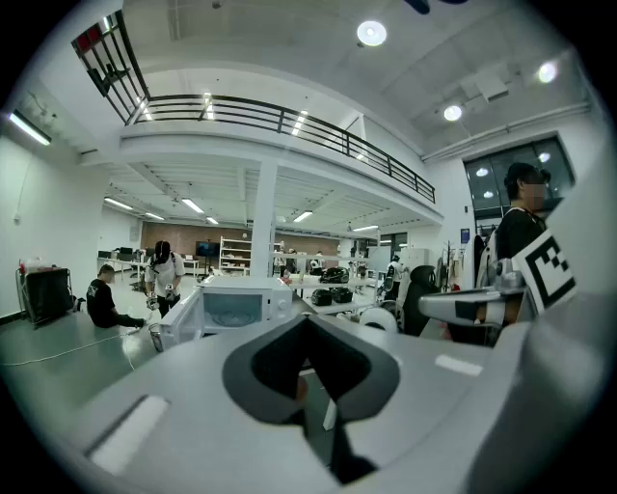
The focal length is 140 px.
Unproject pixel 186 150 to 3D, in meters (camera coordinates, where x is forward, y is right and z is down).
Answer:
(1.292, -1.498, -1.217)

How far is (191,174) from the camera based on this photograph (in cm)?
221.0

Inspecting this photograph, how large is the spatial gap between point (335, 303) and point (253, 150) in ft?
8.555

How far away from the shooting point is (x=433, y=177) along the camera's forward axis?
3.848 meters

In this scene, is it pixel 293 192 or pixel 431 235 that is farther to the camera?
pixel 431 235

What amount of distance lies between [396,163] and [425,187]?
5.036 ft

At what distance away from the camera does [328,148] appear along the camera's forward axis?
7.209 ft

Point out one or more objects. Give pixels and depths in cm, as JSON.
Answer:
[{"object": "open-doored microwave", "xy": [237, 307], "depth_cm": 76.3}]

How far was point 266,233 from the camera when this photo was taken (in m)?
1.679

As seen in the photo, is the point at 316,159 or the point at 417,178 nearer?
the point at 316,159

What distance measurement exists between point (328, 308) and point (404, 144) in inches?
203.24

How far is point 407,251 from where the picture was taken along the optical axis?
455.0 centimetres

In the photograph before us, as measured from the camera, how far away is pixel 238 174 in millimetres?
2057

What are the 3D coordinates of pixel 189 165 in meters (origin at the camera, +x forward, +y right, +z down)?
(1.924, -2.049, -1.437)

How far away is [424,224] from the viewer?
4.296 m

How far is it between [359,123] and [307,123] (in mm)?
1885

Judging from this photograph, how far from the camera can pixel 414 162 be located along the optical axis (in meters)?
3.646

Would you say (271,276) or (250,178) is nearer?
(271,276)
